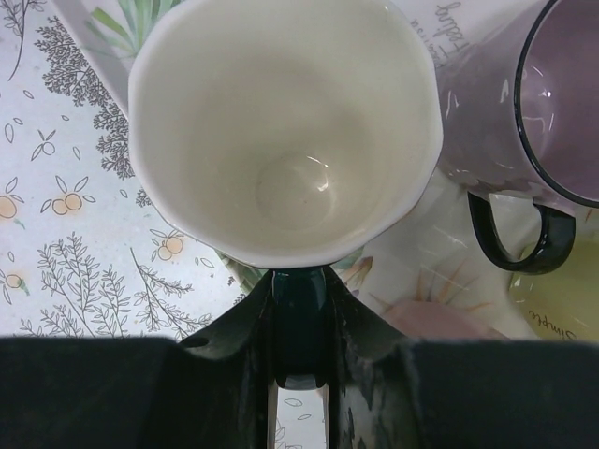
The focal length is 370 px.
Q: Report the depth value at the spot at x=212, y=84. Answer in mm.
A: About 111 mm.
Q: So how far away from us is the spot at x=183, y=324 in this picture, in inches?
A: About 8.9 in.
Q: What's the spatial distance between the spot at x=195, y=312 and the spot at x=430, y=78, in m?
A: About 0.188 m.
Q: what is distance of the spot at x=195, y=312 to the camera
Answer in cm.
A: About 22.5 cm.
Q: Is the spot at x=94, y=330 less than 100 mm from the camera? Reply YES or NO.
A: NO.
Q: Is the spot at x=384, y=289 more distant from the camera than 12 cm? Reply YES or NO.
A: YES.
